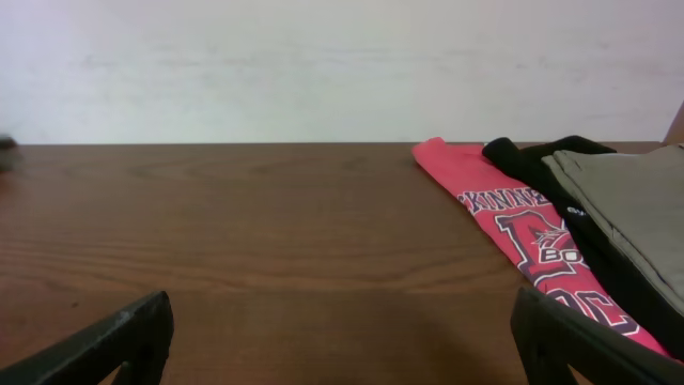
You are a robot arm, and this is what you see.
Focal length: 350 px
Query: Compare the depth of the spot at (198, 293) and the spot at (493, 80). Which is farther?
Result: the spot at (493, 80)
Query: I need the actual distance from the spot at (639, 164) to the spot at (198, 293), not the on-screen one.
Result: 57.1 cm
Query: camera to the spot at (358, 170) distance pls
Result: 52.5 cm
